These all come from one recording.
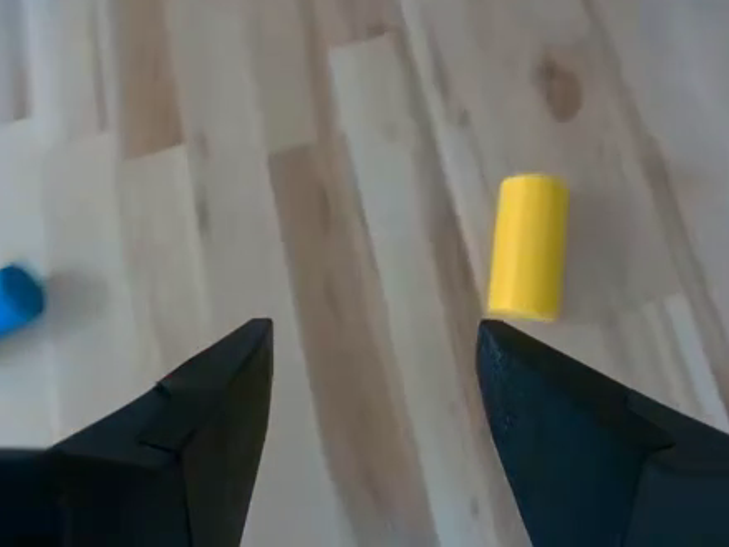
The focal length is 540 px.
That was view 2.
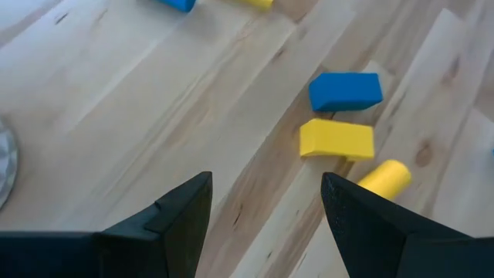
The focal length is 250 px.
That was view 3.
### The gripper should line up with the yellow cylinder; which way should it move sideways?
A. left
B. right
B. right

